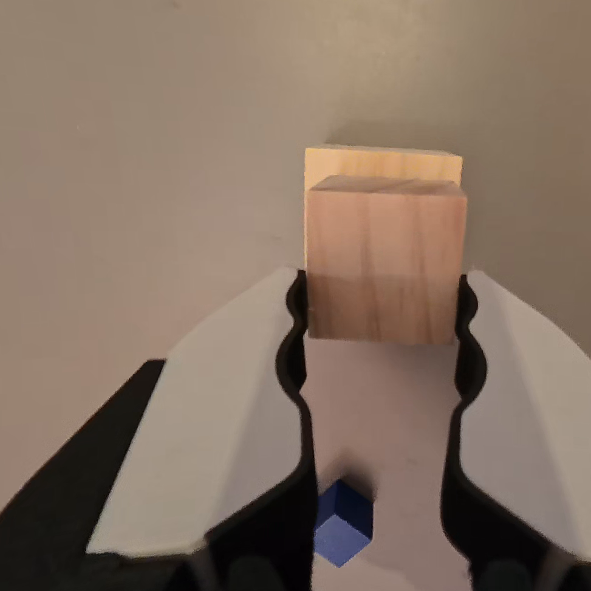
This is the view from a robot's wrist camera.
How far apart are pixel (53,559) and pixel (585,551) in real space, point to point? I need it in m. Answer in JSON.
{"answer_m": 0.066}
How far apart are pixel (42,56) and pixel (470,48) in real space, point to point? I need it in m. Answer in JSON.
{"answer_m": 0.166}
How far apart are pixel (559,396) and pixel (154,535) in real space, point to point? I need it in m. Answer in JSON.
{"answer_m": 0.066}
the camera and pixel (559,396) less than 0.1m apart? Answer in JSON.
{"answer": true}
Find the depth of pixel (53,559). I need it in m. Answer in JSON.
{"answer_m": 0.065}
